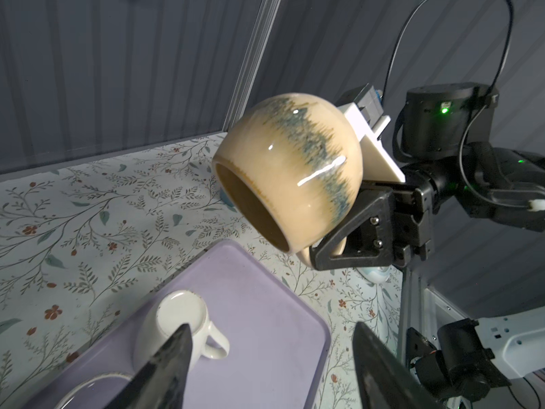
Camera-to-pixel [377, 377] range? A rough figure will do.
It's 73 millimeters away.
Would you say pixel [266, 57] is behind pixel [146, 328], depth-wise, from the camera's view? (Y/N)
Y.
More than 100 millimeters between the camera and pixel [148, 332]? (Y/N)
Y.
